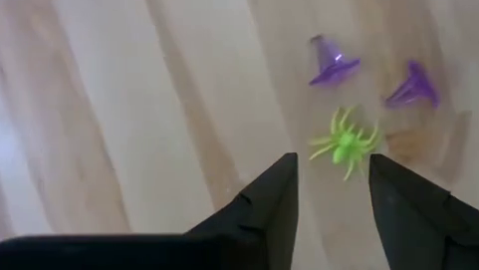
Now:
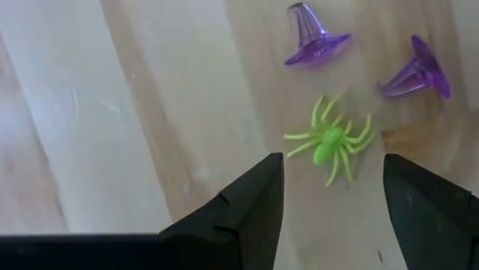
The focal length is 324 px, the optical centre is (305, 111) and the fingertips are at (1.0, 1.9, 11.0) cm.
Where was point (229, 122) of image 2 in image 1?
[264, 132]
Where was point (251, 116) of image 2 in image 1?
[282, 126]
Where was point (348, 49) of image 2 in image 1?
[358, 70]
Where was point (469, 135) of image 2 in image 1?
[457, 135]
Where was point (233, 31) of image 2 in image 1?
[266, 59]
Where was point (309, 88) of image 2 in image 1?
[328, 102]
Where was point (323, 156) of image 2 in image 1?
[341, 156]
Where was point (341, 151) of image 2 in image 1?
[355, 152]
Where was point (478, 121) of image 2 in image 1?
[463, 123]
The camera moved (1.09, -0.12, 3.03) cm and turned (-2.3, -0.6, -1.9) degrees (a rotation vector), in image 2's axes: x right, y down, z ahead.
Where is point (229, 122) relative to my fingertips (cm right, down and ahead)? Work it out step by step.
Same point in image 1: (264, 132)
Lens distortion: small
Without the rotation = (264, 132) rotated by (2.3, 0.6, 1.9) degrees = (267, 118)
Shift in x = 267 - 229 = 38 px
Pixels from centre = 267 - 305 = -38 px
Depth = (focal length * move right - pixels from centre * move ahead) / shift = (324 * 1.09 - (-38) * 3.03) / 38 = (353.16 - (-115.14)) / 38 = 468.3 / 38 = 12.3 cm
Right of the camera = (x - centre x) * depth / focal length = (229 - 305) * 12.3 / 324 = -2.9 cm
Down from the camera = (y - centre y) * depth / focal length = (122 - 111) * 12.3 / 324 = 0.4 cm
Offset = (right, down, depth) - fingertips = (-2.9, 0.4, 12.3) - (1.0, 1.9, 11.0) = (-3.9, -1.5, 1.3) cm
Would closing now pinch that exact spot? no
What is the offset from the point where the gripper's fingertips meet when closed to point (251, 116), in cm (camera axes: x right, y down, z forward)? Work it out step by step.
Same point in image 1: (282, 126)
Lens distortion: small
Without the rotation = (282, 126) rotated by (2.3, 0.6, 1.9) degrees = (285, 112)
Shift in x = 285 - 251 = 34 px
Pixels from centre = 285 - 305 = -20 px
Depth = (focal length * move right - pixels from centre * move ahead) / shift = (324 * 1.09 - (-20) * 3.03) / 34 = (353.16 - (-60.6)) / 34 = 413.76 / 34 = 12.2 cm
Right of the camera = (x - centre x) * depth / focal length = (251 - 305) * 12.2 / 324 = -2.0 cm
Down from the camera = (y - centre y) * depth / focal length = (116 - 111) * 12.2 / 324 = 0.2 cm
Offset = (right, down, depth) - fingertips = (-2.0, 0.2, 12.2) - (1.0, 1.9, 11.0) = (-3.0, -1.7, 1.2) cm
Would closing now pinch that exact spot? no
